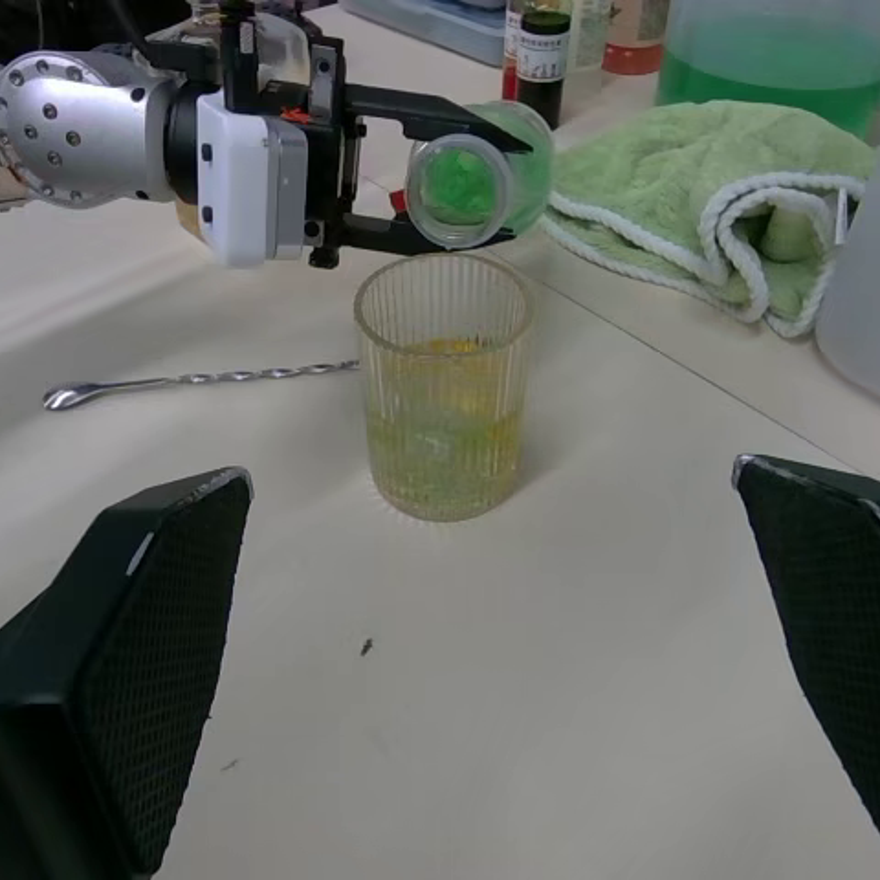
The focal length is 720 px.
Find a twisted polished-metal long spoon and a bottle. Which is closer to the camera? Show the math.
Twisted polished-metal long spoon: pixel (68, 395), depth ≈ 37.3 cm
Bottle: pixel (538, 32), depth ≈ 55.0 cm
Depths: 37.3 < 55.0
Closer to the camera: twisted polished-metal long spoon
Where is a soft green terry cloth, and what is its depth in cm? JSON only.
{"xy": [704, 200], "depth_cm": 41.1}
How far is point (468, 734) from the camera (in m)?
0.256
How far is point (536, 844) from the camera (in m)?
0.231
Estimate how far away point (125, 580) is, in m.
0.065
